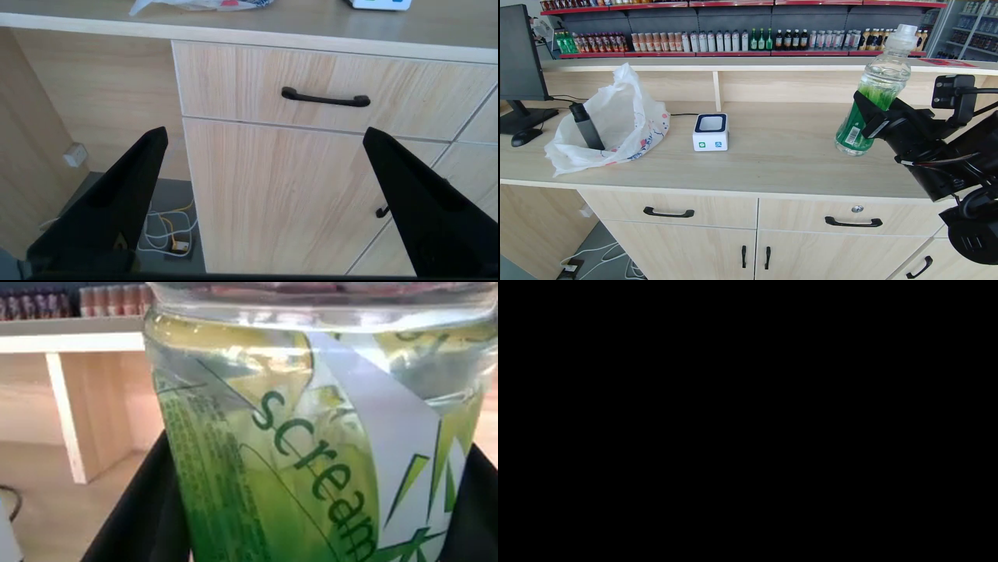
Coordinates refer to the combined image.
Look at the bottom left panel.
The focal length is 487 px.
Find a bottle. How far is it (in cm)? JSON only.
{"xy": [322, 342], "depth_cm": 7.2}
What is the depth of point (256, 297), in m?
0.076
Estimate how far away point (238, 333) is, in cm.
7.6
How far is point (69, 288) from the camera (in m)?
2.342
